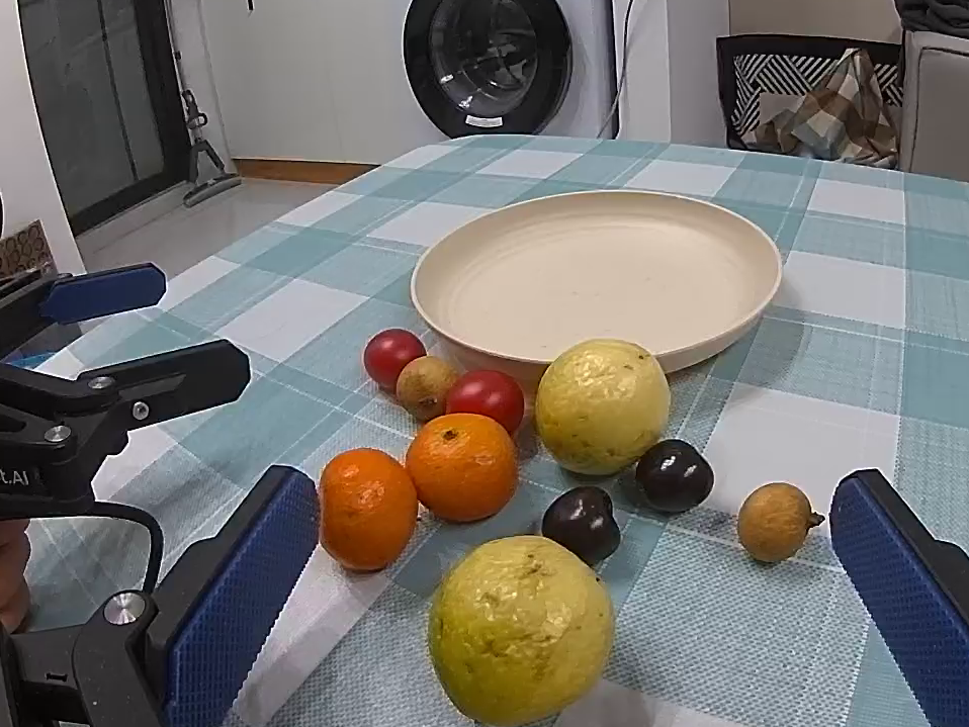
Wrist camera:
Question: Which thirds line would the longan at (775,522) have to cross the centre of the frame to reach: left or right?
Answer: left

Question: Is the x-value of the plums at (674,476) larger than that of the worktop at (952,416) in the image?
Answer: no

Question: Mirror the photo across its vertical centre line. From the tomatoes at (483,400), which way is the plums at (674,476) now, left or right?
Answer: left

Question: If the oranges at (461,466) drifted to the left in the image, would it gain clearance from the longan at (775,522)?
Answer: yes

